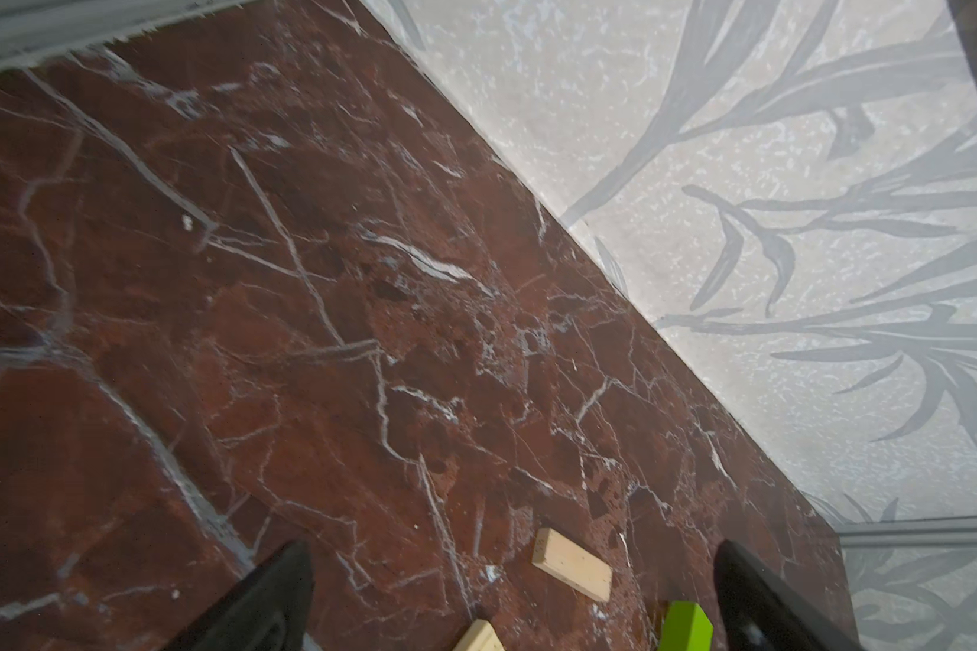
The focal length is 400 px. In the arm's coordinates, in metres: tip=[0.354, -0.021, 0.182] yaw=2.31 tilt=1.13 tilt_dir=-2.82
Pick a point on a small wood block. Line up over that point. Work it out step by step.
Small wood block: at (564, 560)
Where the gripper would land: (297, 574)
Offset right in the image ≈ 0.185 m
Offset up in the image ≈ 0.007 m
Image right, in the arm's axes = (cos(yaw), sin(yaw)) = (cos(2.31), sin(2.31)) = (-0.674, 0.739)
Image up, in the arm's axes = (-sin(yaw), cos(yaw)) = (-0.739, -0.674)
Move = offset right × image right + offset up × image up = 0.185 × (-0.674, 0.739) + 0.007 × (-0.739, -0.674) = (-0.130, 0.132) m
Goal = tip + move = (0.354, -0.021) + (-0.130, 0.132) = (0.224, 0.111) m
Distance to move = √((-0.130)² + 0.132²) = 0.185 m
Lined up before the move (within 0.02 m)? 0.185 ≥ 0.02, so no
